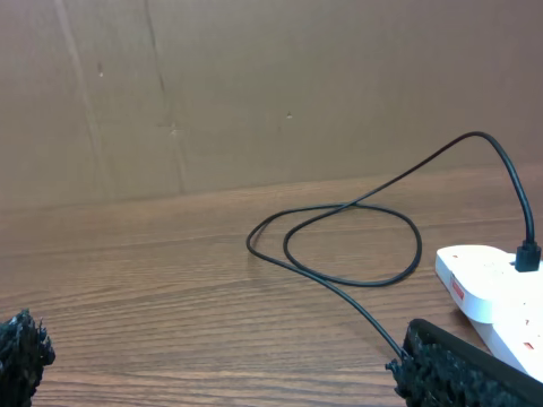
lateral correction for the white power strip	right
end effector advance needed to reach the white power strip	12.8 centimetres
